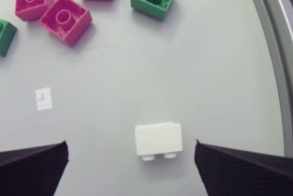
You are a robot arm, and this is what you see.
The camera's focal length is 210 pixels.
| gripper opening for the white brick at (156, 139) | 2.1cm |
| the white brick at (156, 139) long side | 3.1cm |
